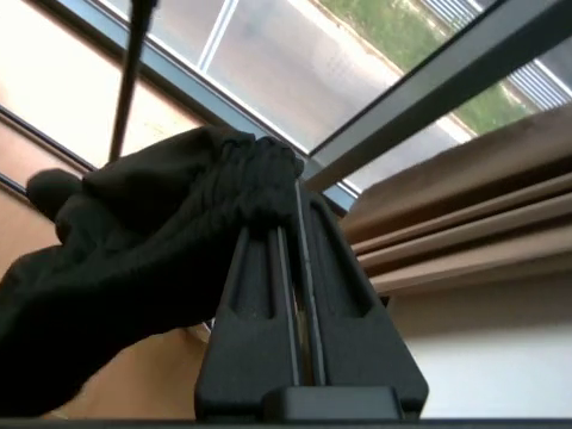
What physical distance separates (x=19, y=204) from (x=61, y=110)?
328 mm

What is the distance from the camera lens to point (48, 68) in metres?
1.164

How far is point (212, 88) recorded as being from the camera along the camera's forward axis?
4.822 feet

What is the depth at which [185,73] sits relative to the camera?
142.9 centimetres

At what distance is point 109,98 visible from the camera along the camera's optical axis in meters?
1.239

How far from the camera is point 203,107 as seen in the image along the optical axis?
4.641ft

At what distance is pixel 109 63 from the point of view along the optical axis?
1.282 meters

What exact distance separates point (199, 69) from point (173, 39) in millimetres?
138

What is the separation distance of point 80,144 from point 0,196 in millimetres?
268

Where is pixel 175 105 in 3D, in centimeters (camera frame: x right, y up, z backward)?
(-40.8, 40.2, -139.4)

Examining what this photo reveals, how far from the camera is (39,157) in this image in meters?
1.078

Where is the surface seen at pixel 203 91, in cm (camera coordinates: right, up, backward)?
(-31.5, 46.6, -143.8)

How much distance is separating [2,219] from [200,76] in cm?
83.6

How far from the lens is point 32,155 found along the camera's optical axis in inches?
42.09

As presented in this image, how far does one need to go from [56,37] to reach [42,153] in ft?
1.398

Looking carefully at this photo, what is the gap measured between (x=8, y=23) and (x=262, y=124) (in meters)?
0.911

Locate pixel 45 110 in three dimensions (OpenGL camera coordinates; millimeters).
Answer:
(-739, 321, -1126)

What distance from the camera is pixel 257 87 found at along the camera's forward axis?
1.426 meters
